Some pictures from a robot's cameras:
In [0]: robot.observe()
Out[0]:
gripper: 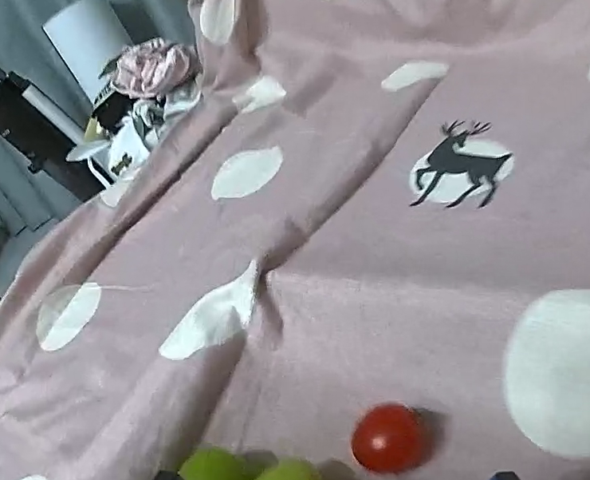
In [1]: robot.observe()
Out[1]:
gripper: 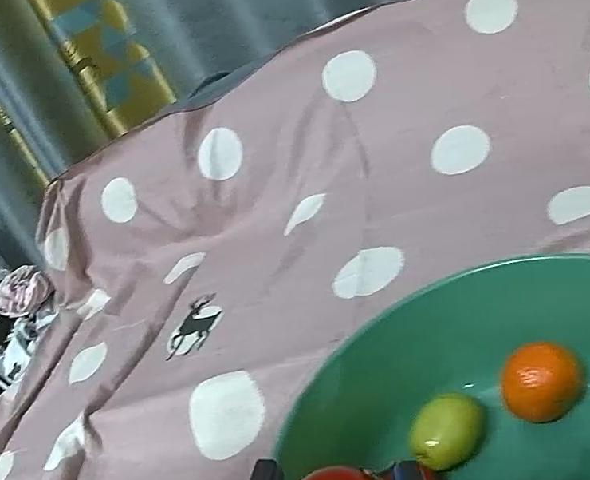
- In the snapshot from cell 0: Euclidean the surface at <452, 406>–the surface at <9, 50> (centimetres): 162
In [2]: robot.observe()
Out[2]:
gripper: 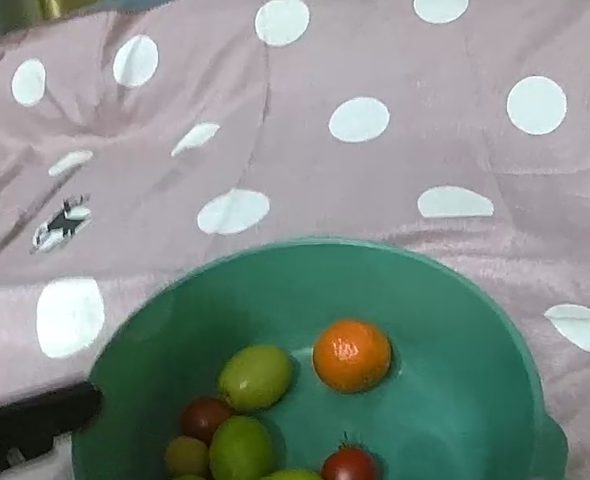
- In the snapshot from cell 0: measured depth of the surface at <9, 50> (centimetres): 128
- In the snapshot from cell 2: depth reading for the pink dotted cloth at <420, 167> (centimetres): 49
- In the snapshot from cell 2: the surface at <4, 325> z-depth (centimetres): 37
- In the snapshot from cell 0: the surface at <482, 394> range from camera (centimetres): 18
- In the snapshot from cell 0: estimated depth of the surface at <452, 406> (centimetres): 19
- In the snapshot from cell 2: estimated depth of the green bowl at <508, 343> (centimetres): 20
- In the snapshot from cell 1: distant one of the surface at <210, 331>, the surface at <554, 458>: surface at <210, 331>
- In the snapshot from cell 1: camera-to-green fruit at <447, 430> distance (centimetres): 22
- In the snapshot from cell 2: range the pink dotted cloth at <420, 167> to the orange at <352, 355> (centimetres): 28
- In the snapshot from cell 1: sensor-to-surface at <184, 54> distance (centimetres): 102
